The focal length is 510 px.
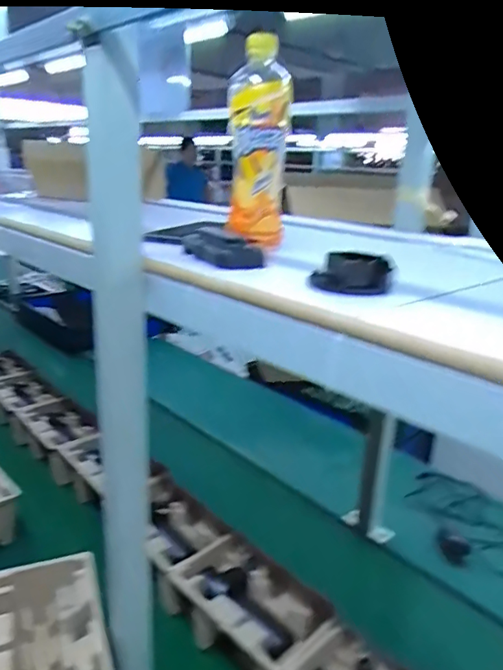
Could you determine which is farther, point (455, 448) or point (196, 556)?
point (455, 448)

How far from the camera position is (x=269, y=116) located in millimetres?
535

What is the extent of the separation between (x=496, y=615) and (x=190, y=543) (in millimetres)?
571

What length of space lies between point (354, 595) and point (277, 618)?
517 millimetres

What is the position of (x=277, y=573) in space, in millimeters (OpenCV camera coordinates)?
(40, 370, 797)

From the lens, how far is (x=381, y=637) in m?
1.138

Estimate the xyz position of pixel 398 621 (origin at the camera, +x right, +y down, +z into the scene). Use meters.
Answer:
(0.323, 0.632, 1.132)

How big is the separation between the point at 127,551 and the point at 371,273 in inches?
20.49

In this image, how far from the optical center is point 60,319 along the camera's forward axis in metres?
2.175

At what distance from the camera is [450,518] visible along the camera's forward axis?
1.076 m

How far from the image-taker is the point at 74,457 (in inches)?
43.35

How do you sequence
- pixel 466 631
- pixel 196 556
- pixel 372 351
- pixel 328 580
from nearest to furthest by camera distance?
pixel 372 351 < pixel 196 556 < pixel 466 631 < pixel 328 580

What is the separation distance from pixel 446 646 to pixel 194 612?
0.602 m

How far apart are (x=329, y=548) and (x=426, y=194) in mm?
855

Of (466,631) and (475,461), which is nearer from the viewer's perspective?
(466,631)

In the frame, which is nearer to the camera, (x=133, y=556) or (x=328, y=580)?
(x=133, y=556)

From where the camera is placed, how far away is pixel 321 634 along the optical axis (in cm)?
69.5

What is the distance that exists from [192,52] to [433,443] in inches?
59.98

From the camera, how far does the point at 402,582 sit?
1.146 metres

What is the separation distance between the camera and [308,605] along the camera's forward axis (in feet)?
2.497

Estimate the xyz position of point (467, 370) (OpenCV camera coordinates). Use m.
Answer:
(0.119, 0.020, 0.283)

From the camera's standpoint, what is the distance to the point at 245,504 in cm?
132.5

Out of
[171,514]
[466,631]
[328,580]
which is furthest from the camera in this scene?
[328,580]
